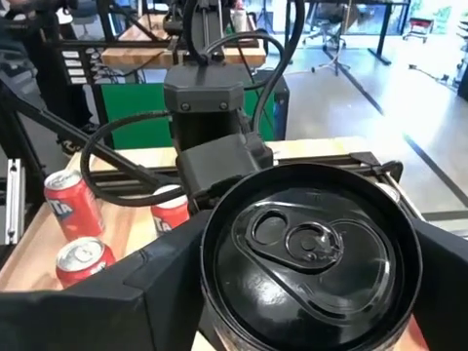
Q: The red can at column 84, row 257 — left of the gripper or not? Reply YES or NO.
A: YES.
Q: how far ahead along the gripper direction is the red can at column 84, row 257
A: 23.6 cm from the fingertips.
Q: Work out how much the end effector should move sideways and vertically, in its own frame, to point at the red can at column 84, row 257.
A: You'd move 25.7 cm left and 18.1 cm down.
